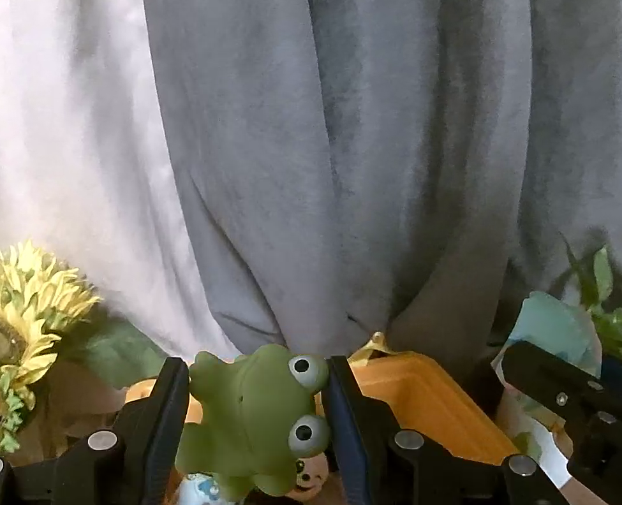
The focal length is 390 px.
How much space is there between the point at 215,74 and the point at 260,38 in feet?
0.16

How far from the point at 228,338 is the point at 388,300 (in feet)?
0.62

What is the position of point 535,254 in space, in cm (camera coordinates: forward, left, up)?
(40.7, -26.5, 0.1)

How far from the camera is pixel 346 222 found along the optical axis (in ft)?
1.13

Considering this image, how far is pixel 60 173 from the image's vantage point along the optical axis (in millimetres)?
266

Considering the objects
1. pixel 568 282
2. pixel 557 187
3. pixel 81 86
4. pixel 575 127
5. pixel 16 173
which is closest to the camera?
pixel 81 86

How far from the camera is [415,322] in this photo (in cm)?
38.5

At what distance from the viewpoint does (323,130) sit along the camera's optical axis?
11.55 inches

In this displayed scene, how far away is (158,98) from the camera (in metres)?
0.34

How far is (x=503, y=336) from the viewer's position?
48.1cm

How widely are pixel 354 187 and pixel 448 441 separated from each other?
0.24 metres

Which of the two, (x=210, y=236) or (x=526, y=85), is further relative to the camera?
(x=210, y=236)

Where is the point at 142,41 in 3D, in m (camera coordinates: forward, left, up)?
(0.309, 0.152, 0.205)

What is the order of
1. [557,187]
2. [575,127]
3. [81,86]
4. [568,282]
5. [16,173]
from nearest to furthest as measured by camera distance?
1. [81,86]
2. [16,173]
3. [575,127]
4. [557,187]
5. [568,282]

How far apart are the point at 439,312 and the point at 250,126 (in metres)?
0.24

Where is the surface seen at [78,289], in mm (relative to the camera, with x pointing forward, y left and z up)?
(248, 167, -26)

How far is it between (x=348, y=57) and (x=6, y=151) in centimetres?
30.8

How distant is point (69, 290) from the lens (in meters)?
0.24

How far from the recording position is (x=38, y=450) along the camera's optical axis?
0.716 feet

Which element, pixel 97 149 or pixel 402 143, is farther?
pixel 402 143

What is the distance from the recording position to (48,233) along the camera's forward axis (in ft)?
0.95

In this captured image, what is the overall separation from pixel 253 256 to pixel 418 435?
0.28 meters

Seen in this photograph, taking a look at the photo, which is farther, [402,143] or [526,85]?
[402,143]
